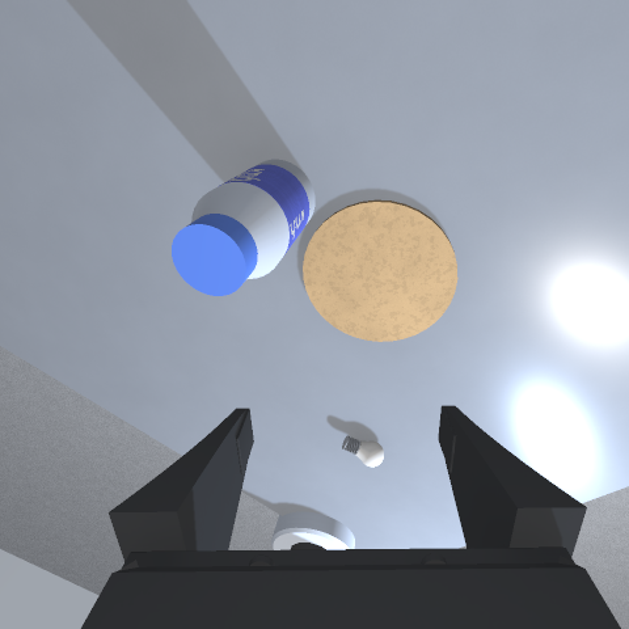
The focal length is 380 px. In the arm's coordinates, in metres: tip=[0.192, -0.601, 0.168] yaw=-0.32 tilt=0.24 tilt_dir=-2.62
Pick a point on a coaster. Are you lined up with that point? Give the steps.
Coaster: at (380, 270)
Where the gripper would land: (374, 276)
Error right in the image ≈ 0.004 m
Error up in the image ≈ 0.003 m
Image right, in the arm's axes = (cos(yaw), sin(yaw)) = (cos(-0.32), sin(-0.32)) = (0.949, -0.315)
Image up, in the arm's axes = (-sin(yaw), cos(yaw)) = (0.315, 0.949)
Move = error right · image right + error up · image up = 0.004 · (0.949, -0.315) + 0.003 · (0.315, 0.949) = (0.005, 0.002) m
Target = tip + move = (0.192, -0.601) + (0.005, 0.002) = (0.197, -0.599) m
Distance to move = √(0.005² + 0.002²) = 0.005 m
Lined up (within 0.02 m)? 0.005 < 0.02, so yes
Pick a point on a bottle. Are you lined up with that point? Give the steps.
Bottle: at (244, 227)
Where the gripper would land: (374, 276)
Error right in the image ≈ -0.046 m
Error up in the image ≈ 0.055 m
Image right, in the arm's axes = (cos(yaw), sin(yaw)) = (cos(-0.32), sin(-0.32)) = (0.949, -0.315)
Image up, in the arm's axes = (-sin(yaw), cos(yaw)) = (0.315, 0.949)
Move = error right · image right + error up · image up = -0.046 · (0.949, -0.315) + 0.055 · (0.315, 0.949) = (-0.026, 0.067) m
Target = tip + move = (0.192, -0.601) + (-0.026, 0.067) = (0.166, -0.534) m
Distance to move = √((-0.026)² + 0.067²) = 0.072 m
Lined up (within 0.02 m)? 0.072 ≥ 0.02, so no
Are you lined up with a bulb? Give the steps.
Bulb: at (364, 451)
Where the gripper would land: (374, 276)
Error right in the image ≈ -0.002 m
Error up in the image ≈ -0.153 m
Image right, in the arm's axes = (cos(yaw), sin(yaw)) = (cos(-0.32), sin(-0.32)) = (0.949, -0.315)
Image up, in the arm's axes = (-sin(yaw), cos(yaw)) = (0.315, 0.949)
Move = error right · image right + error up · image up = -0.002 · (0.949, -0.315) + (-0.153) · (0.315, 0.949) = (-0.050, -0.145) m
Target = tip + move = (0.192, -0.601) + (-0.050, -0.145) = (0.142, -0.746) m
Distance to move = √((-0.050)² + (-0.145)²) = 0.153 m
Lined up (within 0.02 m)? 0.153 ≥ 0.02, so no
